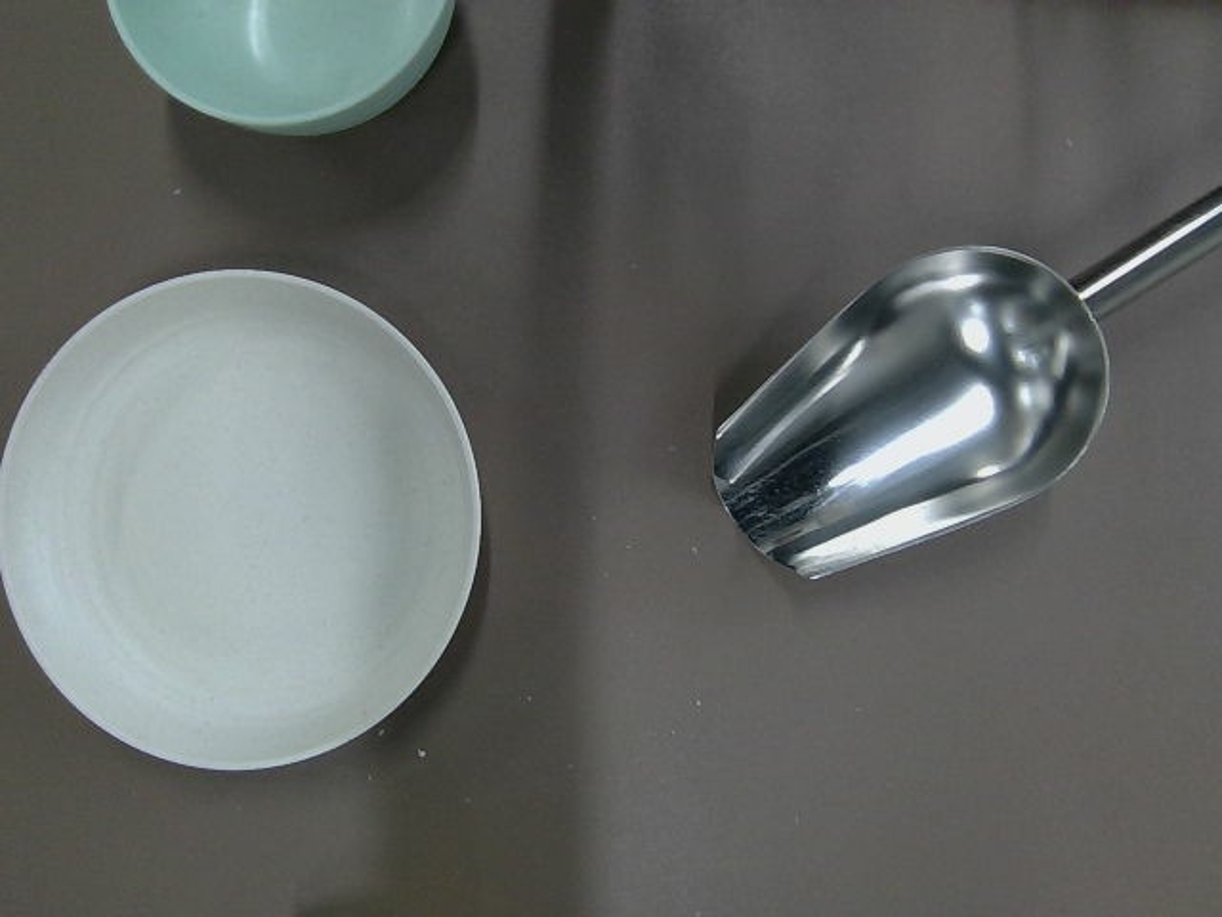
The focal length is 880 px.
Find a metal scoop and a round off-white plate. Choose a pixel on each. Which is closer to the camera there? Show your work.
Metal scoop: pixel (948, 396), depth ≈ 33.6 cm
Round off-white plate: pixel (239, 491), depth ≈ 37.4 cm
Comparison: 33.6 < 37.4
Closer: metal scoop
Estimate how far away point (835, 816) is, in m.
0.36
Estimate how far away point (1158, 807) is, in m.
0.35
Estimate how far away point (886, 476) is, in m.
0.34
